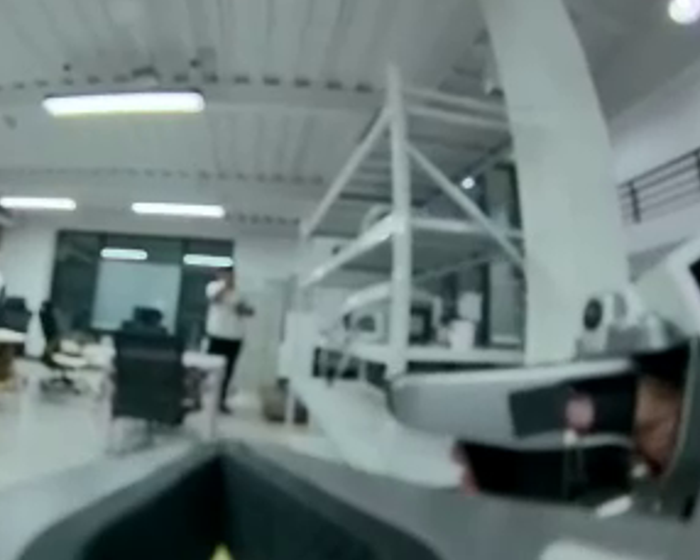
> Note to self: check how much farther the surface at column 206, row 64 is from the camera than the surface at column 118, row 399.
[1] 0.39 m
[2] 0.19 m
[1] 0.39 m
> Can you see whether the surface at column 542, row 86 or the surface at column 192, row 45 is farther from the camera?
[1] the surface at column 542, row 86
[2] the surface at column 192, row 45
[2] the surface at column 192, row 45
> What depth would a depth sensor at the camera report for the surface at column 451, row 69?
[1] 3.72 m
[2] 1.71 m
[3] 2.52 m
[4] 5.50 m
[3] 2.52 m
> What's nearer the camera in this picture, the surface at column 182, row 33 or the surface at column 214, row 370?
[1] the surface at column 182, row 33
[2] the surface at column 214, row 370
[1] the surface at column 182, row 33
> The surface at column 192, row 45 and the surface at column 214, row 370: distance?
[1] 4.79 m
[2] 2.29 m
[2] 2.29 m
